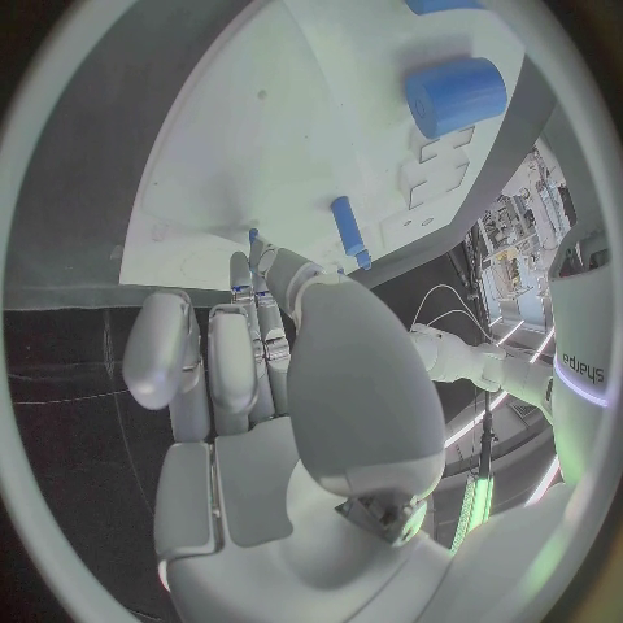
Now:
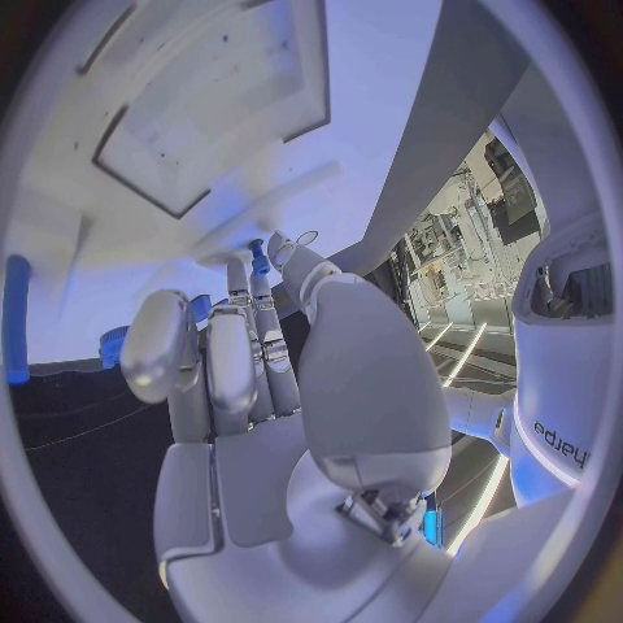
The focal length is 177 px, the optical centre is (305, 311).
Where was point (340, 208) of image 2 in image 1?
[445, 206]
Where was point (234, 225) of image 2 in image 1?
[406, 212]
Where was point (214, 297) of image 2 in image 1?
[368, 252]
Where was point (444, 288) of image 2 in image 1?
[517, 279]
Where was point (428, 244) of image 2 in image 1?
[502, 228]
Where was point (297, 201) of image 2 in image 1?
[431, 204]
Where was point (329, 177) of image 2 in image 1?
[445, 194]
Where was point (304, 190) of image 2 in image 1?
[435, 199]
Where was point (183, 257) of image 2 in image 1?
[378, 224]
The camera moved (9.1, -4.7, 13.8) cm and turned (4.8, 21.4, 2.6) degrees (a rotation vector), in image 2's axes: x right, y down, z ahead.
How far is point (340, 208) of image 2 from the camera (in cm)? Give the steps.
In image 1: (445, 206)
Lens distortion: too large to triangulate
Depth ≈ 14.3 cm
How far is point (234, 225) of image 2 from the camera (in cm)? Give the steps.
In image 1: (406, 212)
Lens distortion: too large to triangulate
Depth ≈ 10.2 cm
